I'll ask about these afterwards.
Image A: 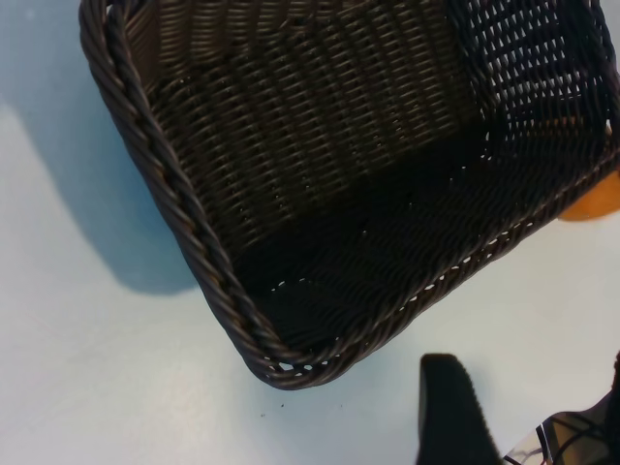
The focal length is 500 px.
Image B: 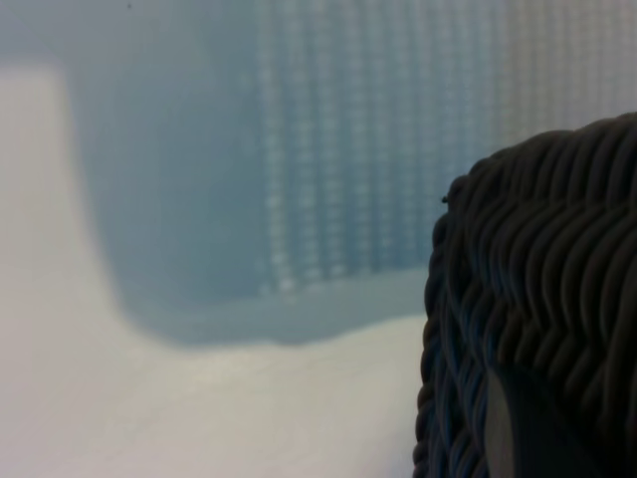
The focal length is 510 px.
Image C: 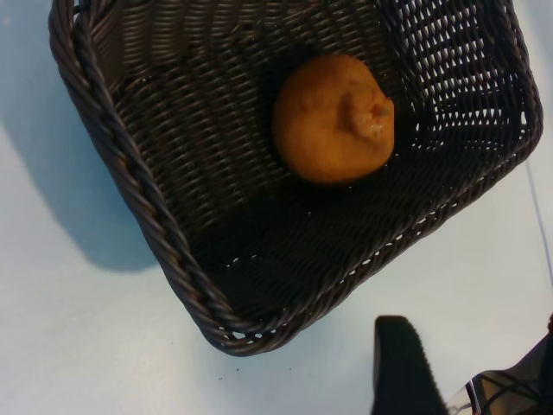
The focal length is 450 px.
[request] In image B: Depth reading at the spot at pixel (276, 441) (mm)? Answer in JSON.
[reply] {"value_mm": 196}
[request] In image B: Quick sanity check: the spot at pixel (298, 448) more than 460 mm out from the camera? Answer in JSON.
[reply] {"value": false}
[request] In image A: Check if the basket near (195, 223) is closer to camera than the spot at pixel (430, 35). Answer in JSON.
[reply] {"value": true}
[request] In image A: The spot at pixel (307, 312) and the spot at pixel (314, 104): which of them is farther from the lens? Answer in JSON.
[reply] {"value": "spot at pixel (314, 104)"}
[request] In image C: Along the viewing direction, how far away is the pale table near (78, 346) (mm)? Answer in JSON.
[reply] {"value_mm": 230}
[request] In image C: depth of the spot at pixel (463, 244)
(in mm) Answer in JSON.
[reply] {"value_mm": 389}
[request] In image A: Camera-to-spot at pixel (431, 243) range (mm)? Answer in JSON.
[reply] {"value_mm": 251}
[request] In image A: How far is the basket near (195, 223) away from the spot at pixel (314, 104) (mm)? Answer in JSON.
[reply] {"value_mm": 115}
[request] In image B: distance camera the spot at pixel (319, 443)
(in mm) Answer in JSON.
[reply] {"value_mm": 203}
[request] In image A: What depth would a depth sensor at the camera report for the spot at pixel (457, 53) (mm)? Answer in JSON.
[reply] {"value_mm": 310}
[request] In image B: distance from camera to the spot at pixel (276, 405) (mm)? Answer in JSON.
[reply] {"value_mm": 192}
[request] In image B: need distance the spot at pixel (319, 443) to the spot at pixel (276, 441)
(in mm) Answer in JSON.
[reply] {"value_mm": 18}
